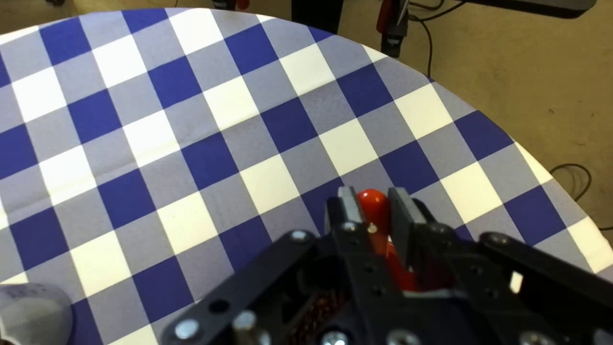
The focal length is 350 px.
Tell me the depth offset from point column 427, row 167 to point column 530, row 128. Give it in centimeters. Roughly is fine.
Point column 530, row 128 is farther by 79 cm.
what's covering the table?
a checkered tablecloth
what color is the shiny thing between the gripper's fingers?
it's red.
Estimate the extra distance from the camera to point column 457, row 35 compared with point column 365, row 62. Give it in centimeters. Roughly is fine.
Point column 457, row 35 is 83 cm farther back.
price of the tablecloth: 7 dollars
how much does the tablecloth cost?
7 dollars
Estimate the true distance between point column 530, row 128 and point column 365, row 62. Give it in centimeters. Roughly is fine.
Straight line: 101 cm.
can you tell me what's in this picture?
a black gripper is holding something red and shiny over a table with a blue and white checkered cloth, and there's a pale round object in the bottom left corner.
